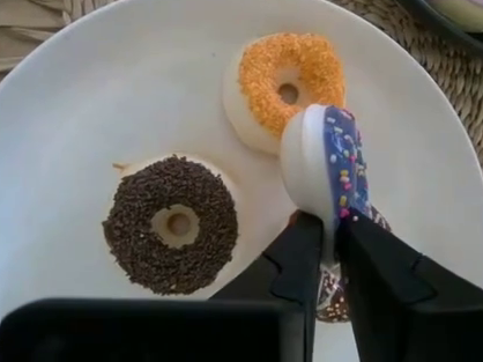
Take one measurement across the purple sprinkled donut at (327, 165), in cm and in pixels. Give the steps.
Physical size ≈ 3.7 cm
Edges: (313, 105), (336, 236)
Size in the image = √((336 - 313)² + (236 - 105)²) = 133 px
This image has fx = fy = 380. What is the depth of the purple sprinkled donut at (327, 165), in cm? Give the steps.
Depth = focal length × physical size / size in the image = 380 × 3.7 / 133 = 10.6 cm
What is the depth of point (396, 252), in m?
0.074
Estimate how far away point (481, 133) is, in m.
0.186
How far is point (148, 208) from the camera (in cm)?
12.2
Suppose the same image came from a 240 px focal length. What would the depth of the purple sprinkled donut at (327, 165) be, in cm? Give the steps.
Depth = focal length × physical size / size in the image = 240 × 3.7 / 133 = 6.7 cm
